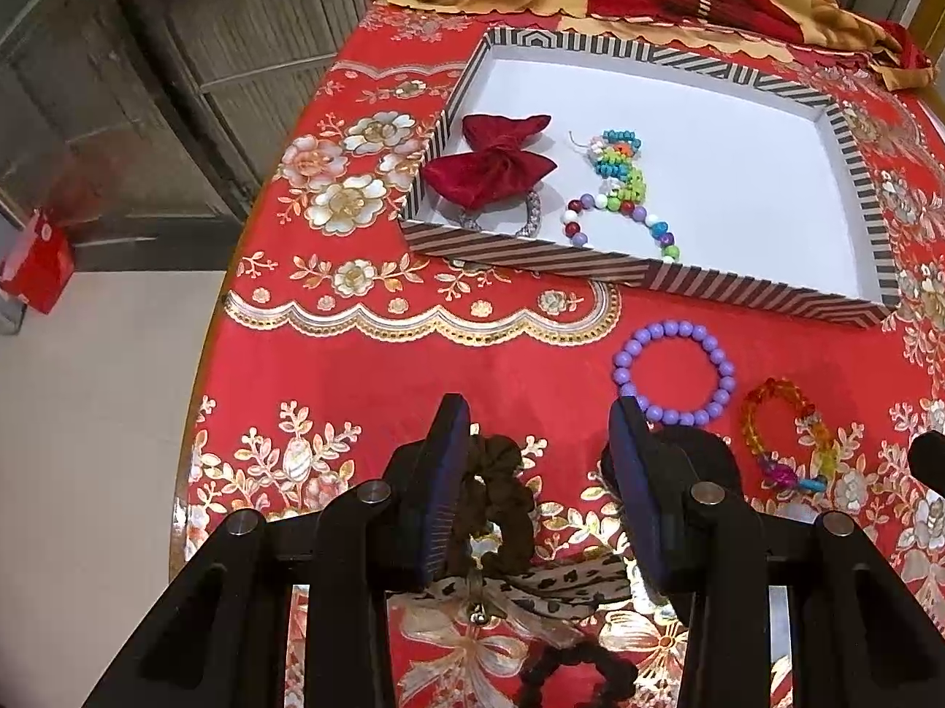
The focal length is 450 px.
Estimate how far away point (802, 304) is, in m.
0.245
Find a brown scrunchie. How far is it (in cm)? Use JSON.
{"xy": [491, 495], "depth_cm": 20.1}
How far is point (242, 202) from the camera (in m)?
1.167
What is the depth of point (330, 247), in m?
0.287
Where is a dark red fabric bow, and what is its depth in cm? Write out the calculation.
Pixel: (491, 173)
Opposite edges: (423, 168), (542, 155)
Apparent span = √((542 − 423)² + (168 − 155)²) = 120 px
True span ≈ 7.5 cm
Distance from the camera = focal length × true span / apparent span = 450 × 7.5 / 120 = 28.1 cm
